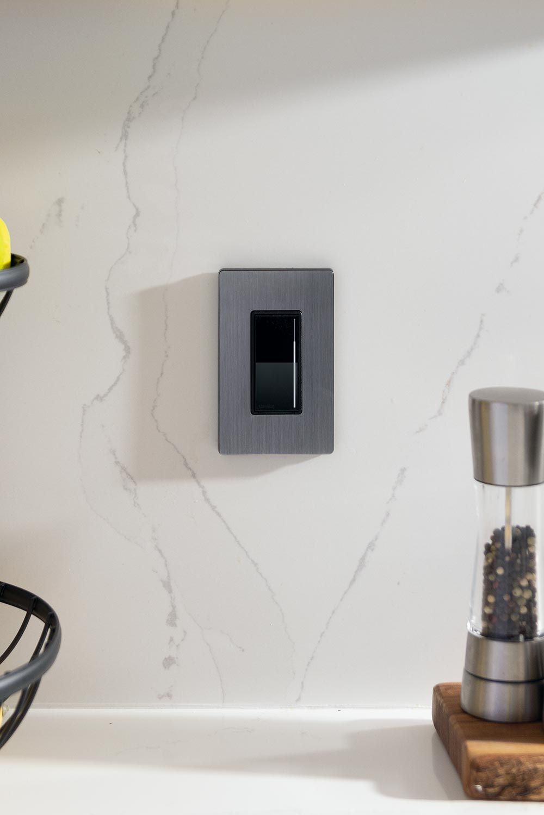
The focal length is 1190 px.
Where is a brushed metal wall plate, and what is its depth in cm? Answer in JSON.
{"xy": [313, 353], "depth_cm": 76.3}
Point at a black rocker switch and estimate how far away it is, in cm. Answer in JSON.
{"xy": [276, 362], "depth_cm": 76.3}
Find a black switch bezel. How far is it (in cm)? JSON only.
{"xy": [300, 363], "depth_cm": 76.3}
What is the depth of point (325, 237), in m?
0.763
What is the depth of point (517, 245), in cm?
76.6
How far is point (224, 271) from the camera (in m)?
0.757
